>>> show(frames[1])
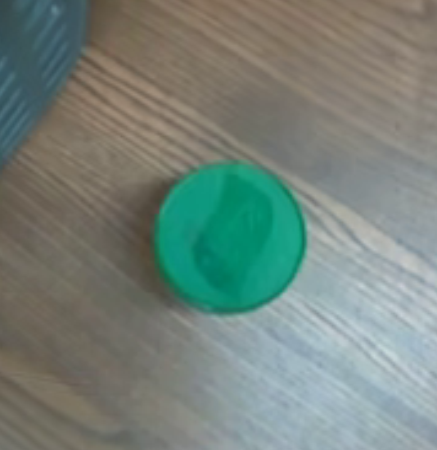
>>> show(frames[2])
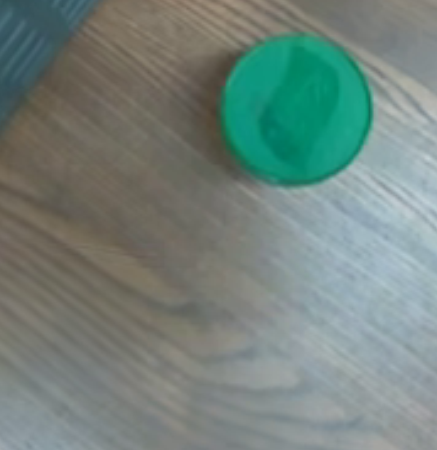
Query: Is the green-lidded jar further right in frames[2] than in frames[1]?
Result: yes
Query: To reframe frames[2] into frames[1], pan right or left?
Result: right
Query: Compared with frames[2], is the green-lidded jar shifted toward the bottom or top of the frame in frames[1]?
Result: bottom
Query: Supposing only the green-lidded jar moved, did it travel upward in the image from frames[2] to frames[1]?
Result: no
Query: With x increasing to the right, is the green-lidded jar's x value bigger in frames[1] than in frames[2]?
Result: no
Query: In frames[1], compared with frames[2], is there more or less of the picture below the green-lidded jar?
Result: less
